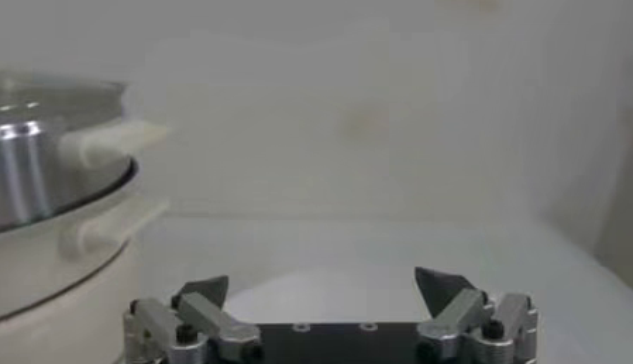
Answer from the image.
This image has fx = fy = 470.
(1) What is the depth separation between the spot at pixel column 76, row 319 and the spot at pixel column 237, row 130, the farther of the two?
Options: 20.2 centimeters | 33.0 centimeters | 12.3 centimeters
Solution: 33.0 centimeters
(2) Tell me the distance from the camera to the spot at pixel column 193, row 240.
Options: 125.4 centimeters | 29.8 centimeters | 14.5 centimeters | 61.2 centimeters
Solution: 61.2 centimeters
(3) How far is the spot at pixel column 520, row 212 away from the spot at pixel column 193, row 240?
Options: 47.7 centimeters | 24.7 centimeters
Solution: 47.7 centimeters
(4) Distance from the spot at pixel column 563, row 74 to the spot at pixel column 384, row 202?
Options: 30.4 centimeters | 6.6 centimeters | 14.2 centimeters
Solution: 30.4 centimeters
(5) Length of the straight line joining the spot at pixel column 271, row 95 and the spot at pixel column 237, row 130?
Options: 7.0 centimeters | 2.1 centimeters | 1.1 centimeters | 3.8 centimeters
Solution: 7.0 centimeters
